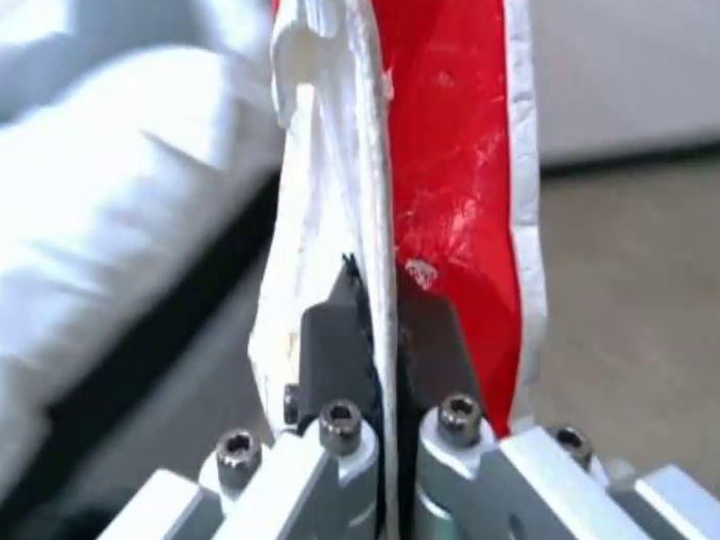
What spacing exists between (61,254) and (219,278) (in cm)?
25.0

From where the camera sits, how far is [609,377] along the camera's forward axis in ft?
3.010

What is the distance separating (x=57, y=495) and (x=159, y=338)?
0.225 meters

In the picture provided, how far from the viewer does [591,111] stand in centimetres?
122.3

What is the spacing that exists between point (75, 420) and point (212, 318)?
0.243 m

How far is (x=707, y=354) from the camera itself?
0.877 m

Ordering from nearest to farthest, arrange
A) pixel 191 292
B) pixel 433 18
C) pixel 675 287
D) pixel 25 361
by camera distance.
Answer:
1. pixel 433 18
2. pixel 25 361
3. pixel 191 292
4. pixel 675 287

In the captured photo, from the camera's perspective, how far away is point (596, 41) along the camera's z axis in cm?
115.7

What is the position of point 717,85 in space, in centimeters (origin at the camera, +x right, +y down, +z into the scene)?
(71.0, -27.5, 107.5)

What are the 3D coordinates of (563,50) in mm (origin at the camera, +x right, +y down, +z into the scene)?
(460, -374, 1201)

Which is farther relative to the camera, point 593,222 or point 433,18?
point 593,222

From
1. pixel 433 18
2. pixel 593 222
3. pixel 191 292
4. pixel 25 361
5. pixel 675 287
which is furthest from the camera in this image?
pixel 593 222

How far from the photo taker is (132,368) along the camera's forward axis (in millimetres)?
770

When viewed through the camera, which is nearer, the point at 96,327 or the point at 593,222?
the point at 96,327

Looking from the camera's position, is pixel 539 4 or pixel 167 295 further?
pixel 539 4

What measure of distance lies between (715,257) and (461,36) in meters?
1.087

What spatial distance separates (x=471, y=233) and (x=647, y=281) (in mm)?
1044

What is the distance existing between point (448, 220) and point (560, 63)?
1188 mm

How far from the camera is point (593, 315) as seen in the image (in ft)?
3.424

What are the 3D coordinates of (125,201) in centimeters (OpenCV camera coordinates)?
(-34.8, -7.6, 72.7)

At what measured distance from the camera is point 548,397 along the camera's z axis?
929 millimetres

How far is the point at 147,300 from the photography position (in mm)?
790

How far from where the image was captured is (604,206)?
129.9cm
